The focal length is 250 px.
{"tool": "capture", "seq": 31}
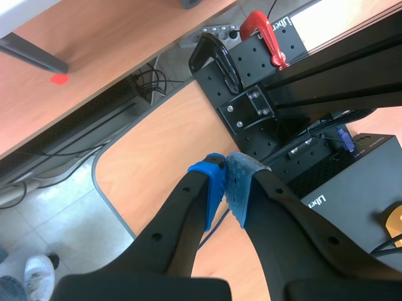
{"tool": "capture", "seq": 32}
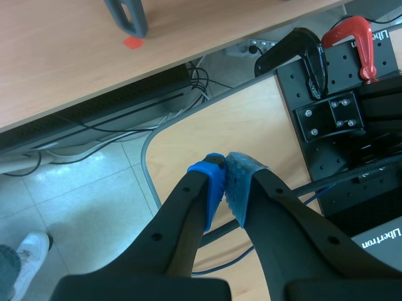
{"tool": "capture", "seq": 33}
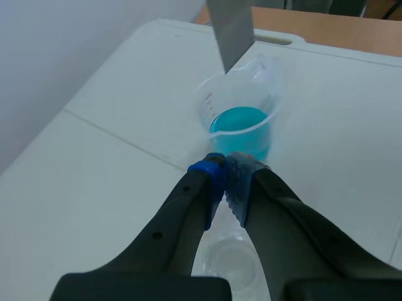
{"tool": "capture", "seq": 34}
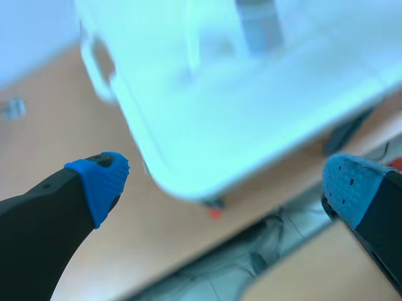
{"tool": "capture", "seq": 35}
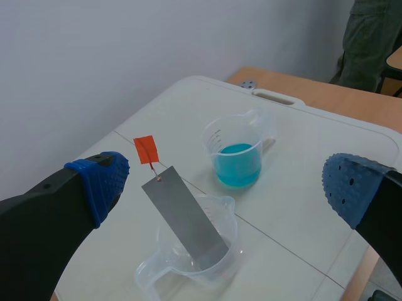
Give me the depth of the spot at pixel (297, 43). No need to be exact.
Looks like 1211mm.
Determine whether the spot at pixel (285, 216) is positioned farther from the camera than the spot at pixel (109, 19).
No
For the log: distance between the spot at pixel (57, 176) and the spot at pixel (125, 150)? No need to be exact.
Somewhere around 481mm.
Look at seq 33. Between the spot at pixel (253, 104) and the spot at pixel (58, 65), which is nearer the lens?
The spot at pixel (253, 104) is closer.
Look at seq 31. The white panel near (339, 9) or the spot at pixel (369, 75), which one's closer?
The spot at pixel (369, 75) is closest.
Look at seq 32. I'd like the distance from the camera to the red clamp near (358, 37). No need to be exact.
Estimated at 368mm.
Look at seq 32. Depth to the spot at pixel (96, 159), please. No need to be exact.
I'd estimate 1063mm.
